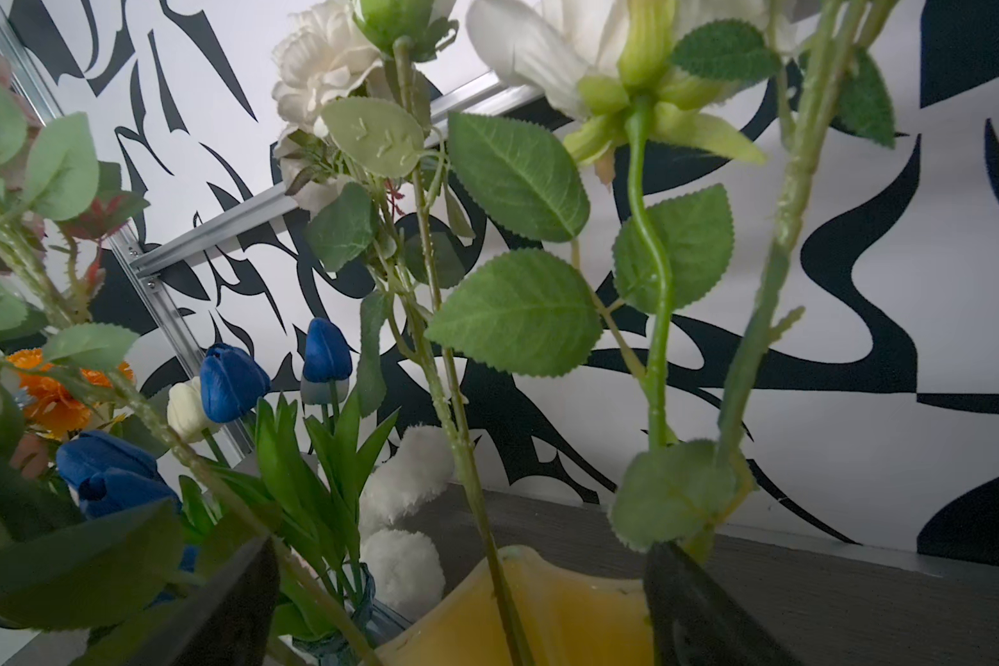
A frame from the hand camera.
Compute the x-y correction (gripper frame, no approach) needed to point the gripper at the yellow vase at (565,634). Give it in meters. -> Right by 0.033 meters, down by 0.087 meters
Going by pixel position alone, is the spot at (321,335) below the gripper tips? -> No
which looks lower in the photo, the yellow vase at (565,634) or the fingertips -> The yellow vase at (565,634)
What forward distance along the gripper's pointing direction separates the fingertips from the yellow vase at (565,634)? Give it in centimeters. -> 3.4 centimeters
